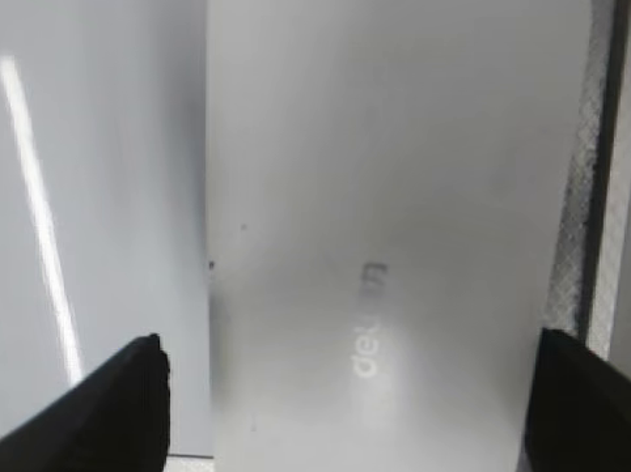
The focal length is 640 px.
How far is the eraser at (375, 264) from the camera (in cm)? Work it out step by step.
Physical span ≈ 5.9 cm
Edge pixels: (208, 264), (551, 264)
Span in the image = 551 − 208 = 343 px
Distance from the camera = focal length × physical span / span in the image = 640 × 5.9 / 343 = 11.0 cm
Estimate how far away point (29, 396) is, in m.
0.19
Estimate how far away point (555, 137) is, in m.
0.10
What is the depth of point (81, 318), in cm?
17.7
